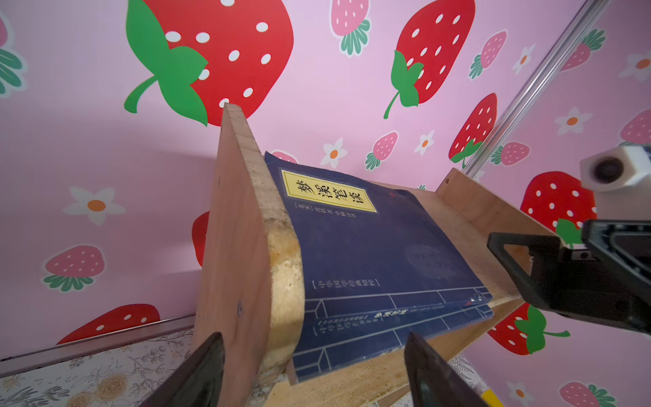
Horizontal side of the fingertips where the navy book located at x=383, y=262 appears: right
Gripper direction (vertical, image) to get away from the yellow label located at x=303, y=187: down.
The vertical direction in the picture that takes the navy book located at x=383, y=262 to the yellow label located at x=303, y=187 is up.
